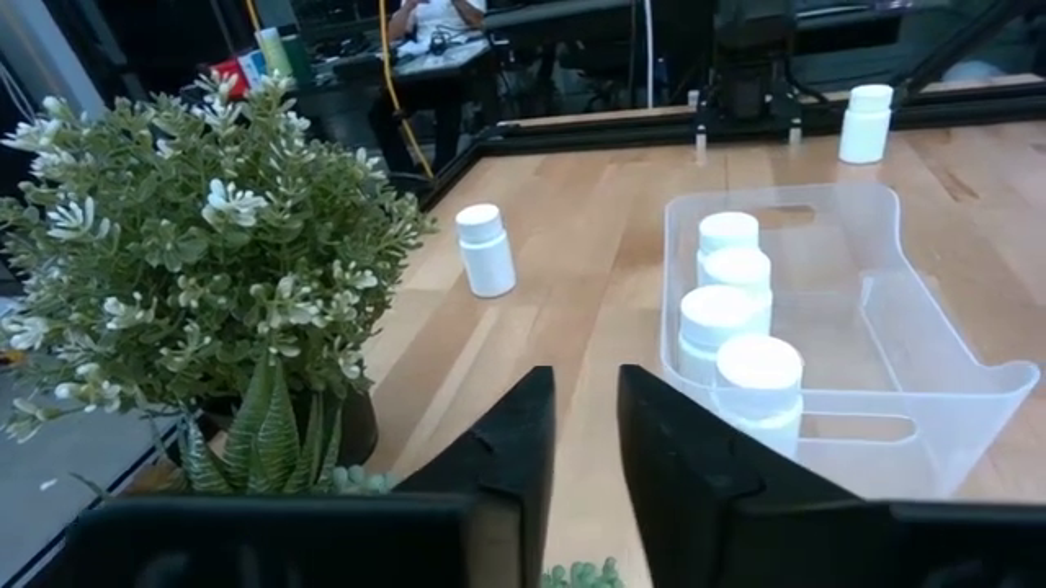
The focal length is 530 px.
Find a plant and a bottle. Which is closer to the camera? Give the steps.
Plant: pixel (213, 237), depth ≈ 21.0 cm
Bottle: pixel (481, 227), depth ≈ 43.2 cm
Compare the depths: 21.0 < 43.2
Closer to the camera: plant
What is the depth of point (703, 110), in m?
0.693
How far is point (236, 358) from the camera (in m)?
0.214
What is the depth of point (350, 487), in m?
0.225
